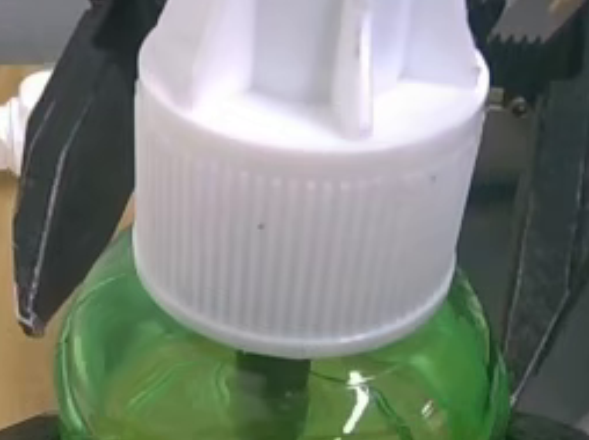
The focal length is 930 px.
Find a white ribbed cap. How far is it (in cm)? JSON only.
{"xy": [314, 72], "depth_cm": 6.3}
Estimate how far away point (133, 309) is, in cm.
7.8
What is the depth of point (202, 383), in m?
0.074
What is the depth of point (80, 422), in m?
0.080
